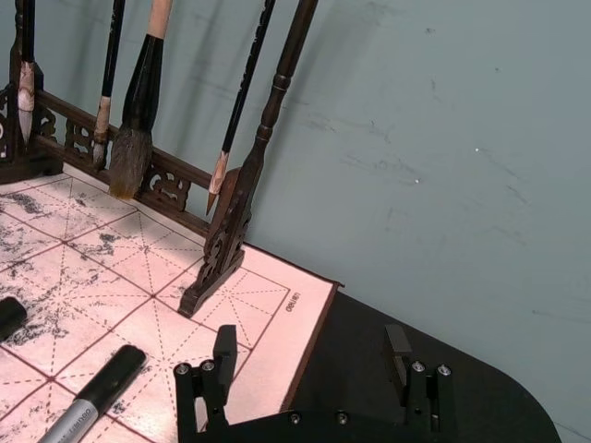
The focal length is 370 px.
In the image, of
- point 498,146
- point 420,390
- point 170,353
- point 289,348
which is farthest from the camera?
point 498,146

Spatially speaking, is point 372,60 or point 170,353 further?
point 372,60

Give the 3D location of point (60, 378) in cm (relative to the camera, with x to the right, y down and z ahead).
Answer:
(-15.1, 10.2, 23.3)

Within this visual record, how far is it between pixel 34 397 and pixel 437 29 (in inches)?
16.49

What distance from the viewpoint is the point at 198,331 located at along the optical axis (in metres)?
0.304

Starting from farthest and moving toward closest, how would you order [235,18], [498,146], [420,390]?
[235,18], [498,146], [420,390]

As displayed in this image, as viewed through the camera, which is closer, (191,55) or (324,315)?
(324,315)

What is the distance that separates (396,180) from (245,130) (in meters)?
0.177

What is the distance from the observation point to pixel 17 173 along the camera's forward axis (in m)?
0.386

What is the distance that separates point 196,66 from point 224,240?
8.32 inches

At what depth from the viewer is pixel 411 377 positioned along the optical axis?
0.439ft

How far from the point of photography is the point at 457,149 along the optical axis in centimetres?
35.9

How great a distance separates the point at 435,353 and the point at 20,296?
0.384 metres

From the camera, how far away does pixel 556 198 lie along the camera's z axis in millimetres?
349

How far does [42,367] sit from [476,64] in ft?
1.379

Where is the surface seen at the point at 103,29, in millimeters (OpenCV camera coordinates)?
(-221, -223, 419)

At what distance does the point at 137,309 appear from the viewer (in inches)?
11.87

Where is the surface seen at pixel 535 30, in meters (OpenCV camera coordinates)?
(0.208, -0.164, 0.310)

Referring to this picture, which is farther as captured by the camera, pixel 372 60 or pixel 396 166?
pixel 396 166

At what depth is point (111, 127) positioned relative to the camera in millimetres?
335

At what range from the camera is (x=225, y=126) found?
417 mm

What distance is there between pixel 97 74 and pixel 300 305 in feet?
1.212

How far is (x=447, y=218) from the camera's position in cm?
38.3
